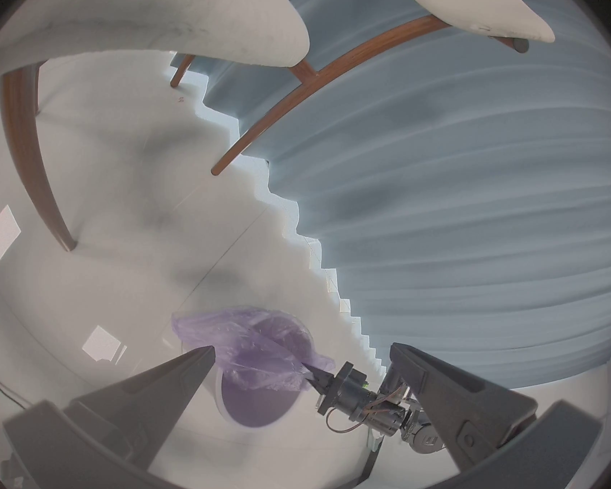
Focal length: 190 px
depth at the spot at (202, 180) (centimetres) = 48.3
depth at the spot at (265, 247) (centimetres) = 64.3
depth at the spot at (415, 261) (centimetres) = 60.6
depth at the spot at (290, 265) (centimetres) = 73.2
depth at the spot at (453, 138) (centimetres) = 35.0
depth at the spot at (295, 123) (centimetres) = 47.7
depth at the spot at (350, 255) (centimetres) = 76.9
